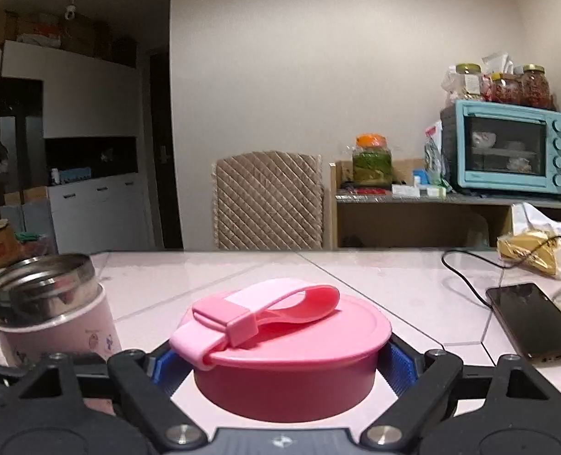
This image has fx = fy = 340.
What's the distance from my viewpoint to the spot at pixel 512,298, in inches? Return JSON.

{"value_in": 12.7}

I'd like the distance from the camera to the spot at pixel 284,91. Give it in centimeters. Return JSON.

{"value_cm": 130.2}

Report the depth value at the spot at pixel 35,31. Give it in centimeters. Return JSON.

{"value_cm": 160.9}

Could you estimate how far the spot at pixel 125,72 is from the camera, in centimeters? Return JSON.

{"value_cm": 264.2}

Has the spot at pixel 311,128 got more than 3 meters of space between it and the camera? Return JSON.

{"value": false}

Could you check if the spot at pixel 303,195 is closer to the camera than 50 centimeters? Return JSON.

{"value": false}

